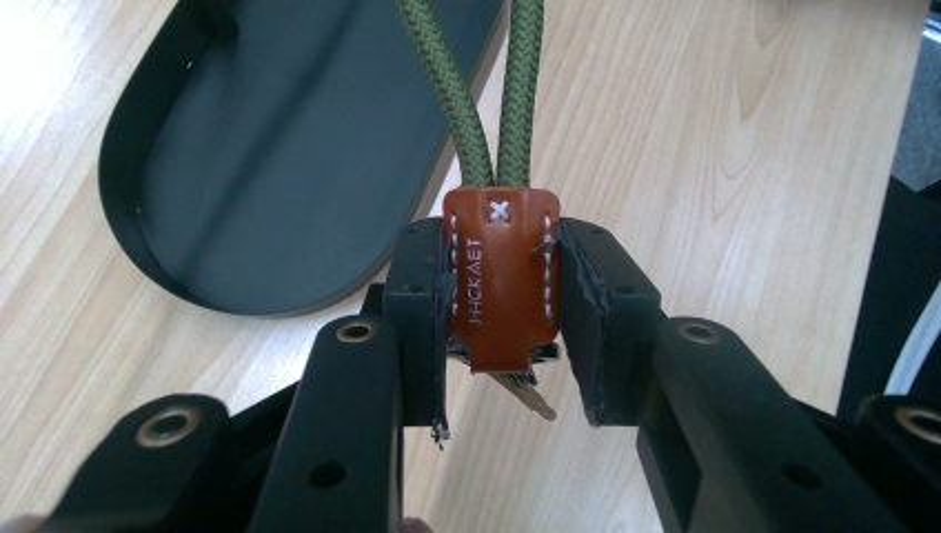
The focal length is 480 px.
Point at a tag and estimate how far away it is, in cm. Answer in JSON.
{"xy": [500, 218], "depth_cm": 9.6}
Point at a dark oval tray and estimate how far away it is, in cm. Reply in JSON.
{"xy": [276, 136], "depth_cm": 27.4}
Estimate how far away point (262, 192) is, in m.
0.267
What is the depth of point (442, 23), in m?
0.296
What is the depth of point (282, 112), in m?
0.277
